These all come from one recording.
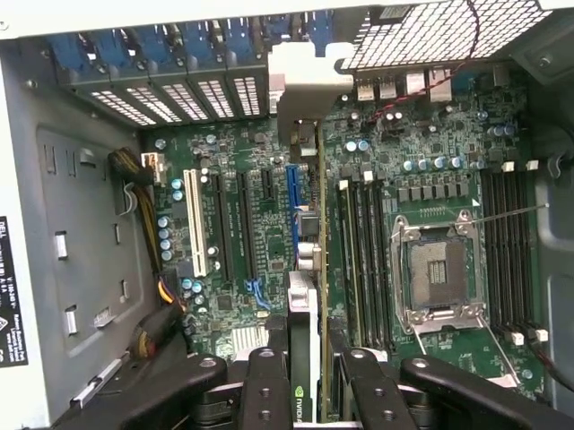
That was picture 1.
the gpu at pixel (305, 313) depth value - 0.134 metres
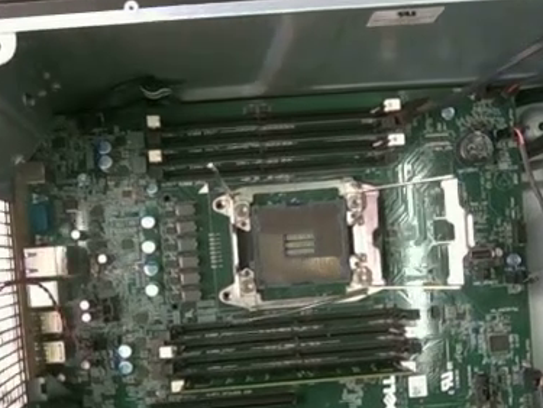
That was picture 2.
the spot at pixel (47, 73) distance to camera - 0.273 metres
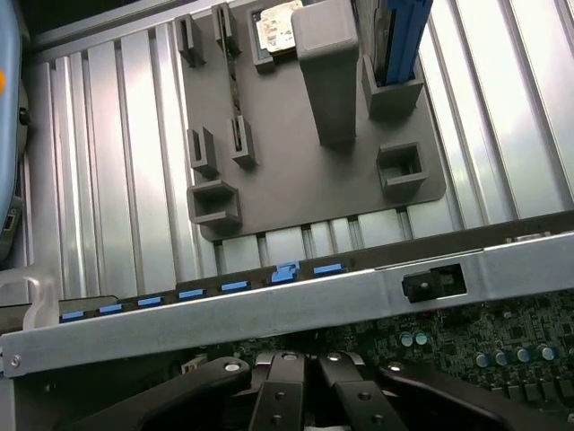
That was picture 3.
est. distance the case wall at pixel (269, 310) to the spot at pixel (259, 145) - 0.212 metres
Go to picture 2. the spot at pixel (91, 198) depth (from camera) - 0.343 metres
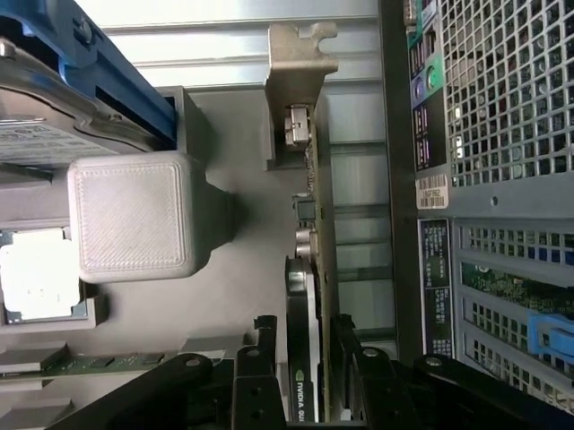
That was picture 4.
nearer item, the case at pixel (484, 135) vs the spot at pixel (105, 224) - the spot at pixel (105, 224)
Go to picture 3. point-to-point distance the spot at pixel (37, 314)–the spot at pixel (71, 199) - 0.204 metres
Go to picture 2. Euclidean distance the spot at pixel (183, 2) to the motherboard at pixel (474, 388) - 0.292 metres
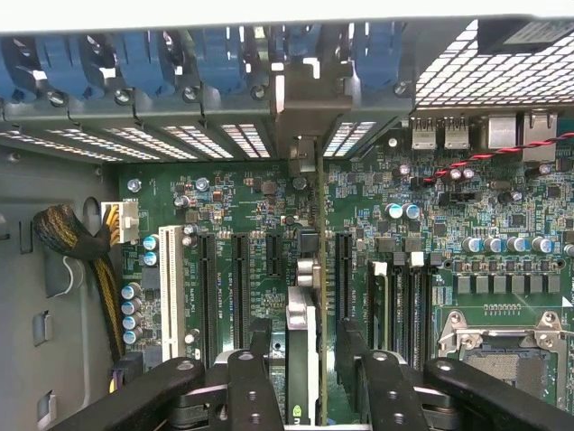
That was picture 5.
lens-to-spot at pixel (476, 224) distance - 0.211 metres
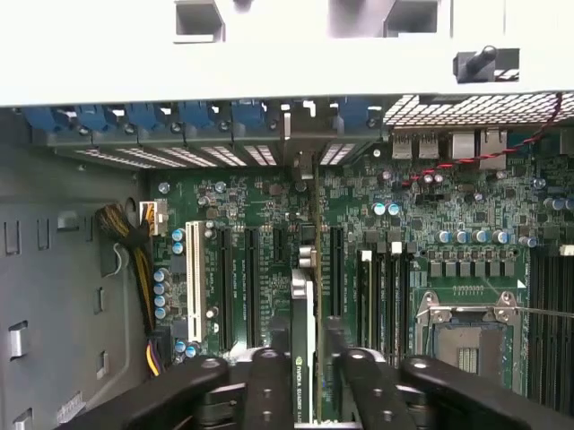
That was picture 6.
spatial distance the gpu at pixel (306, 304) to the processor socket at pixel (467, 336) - 0.151 metres
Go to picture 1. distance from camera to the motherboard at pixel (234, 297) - 0.297 metres
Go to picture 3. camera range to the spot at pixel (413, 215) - 0.284 metres
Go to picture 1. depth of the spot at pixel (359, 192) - 0.292 metres
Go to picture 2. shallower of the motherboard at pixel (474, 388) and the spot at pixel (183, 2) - the spot at pixel (183, 2)
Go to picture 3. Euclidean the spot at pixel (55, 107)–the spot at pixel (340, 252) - 0.335 metres
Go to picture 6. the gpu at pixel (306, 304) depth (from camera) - 0.177 metres
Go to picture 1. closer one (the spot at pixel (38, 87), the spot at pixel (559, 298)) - the spot at pixel (38, 87)
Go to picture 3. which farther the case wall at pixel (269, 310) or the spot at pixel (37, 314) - the spot at pixel (37, 314)
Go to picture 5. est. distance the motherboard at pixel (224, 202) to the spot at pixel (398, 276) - 0.113 metres
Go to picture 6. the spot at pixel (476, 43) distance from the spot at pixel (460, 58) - 0.008 metres
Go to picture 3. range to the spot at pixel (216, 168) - 0.313 metres
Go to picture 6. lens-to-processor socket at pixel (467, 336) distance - 0.255 metres
